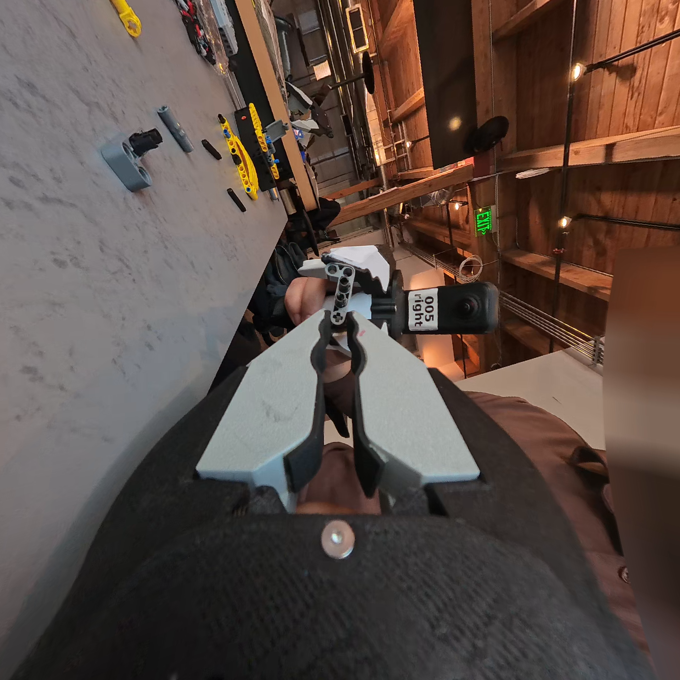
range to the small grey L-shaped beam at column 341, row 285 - 5.5 inches
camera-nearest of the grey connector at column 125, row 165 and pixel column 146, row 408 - pixel column 146, row 408
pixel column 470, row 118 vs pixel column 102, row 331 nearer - pixel column 102, row 331
